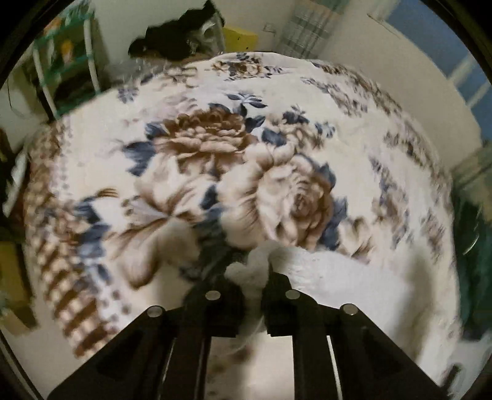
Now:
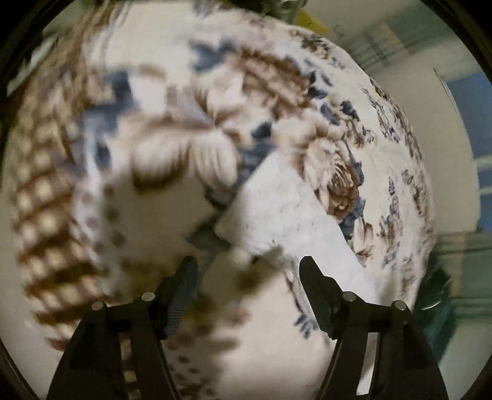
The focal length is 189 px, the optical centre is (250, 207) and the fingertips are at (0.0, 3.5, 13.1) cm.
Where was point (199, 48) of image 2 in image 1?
[132, 146]
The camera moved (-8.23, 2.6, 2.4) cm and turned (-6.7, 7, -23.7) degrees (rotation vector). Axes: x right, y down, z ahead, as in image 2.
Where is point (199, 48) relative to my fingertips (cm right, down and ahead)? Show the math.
In image 1: (132, 146)
Lens distortion: too large to triangulate
Depth by eye: about 16.8 cm
Right of the camera: about -6.4 cm
Down from the camera: about -19.9 cm
Offset = (right, down, depth) - fingertips = (-6.4, -19.9, 16.8) - (0.0, 3.5, 13.1) = (-6.4, -23.4, 3.7) cm
Between the fingers? no
